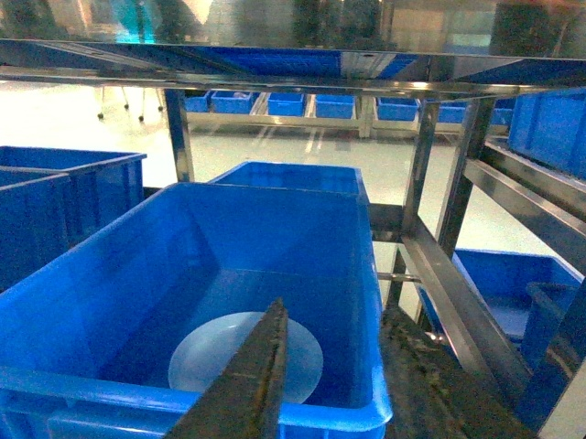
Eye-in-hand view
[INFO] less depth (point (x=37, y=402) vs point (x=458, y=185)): point (x=37, y=402)
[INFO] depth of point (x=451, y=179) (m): 0.927
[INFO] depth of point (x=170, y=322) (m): 0.550
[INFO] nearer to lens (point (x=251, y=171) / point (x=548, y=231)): point (x=548, y=231)
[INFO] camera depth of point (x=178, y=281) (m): 0.648
